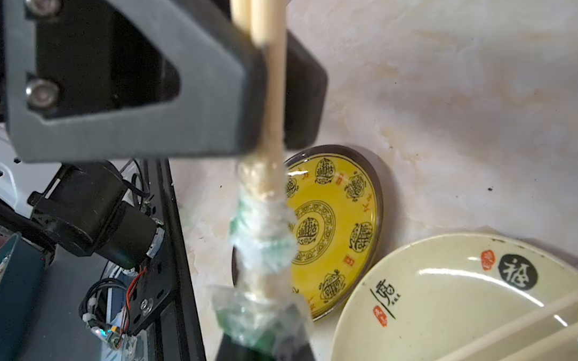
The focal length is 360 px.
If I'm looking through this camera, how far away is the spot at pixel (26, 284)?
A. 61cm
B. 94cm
A.
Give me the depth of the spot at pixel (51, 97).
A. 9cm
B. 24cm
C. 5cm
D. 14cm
A.
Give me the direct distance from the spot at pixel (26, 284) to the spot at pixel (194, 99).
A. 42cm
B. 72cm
B.
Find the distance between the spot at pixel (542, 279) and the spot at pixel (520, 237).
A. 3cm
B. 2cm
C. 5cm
A.
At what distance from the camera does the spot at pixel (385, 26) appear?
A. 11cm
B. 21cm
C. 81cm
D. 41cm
D.
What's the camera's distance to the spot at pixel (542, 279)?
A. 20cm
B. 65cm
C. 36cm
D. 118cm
A.
